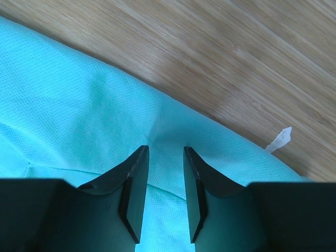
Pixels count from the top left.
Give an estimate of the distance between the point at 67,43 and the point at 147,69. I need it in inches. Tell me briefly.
Approximately 2.3 inches.
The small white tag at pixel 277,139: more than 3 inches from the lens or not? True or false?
True.
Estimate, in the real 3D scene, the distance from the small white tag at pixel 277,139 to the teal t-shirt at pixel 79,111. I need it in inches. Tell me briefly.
Around 5.8 inches, point to point.
